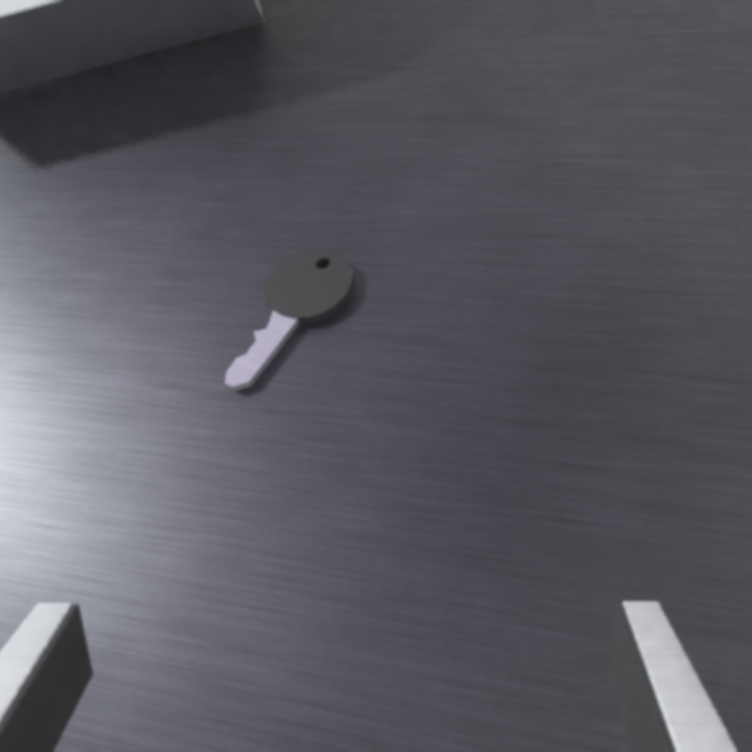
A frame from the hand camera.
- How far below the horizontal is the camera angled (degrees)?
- 53 deg
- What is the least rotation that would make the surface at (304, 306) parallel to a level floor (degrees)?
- 0 deg
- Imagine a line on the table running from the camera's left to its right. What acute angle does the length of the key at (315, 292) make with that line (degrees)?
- 74 deg
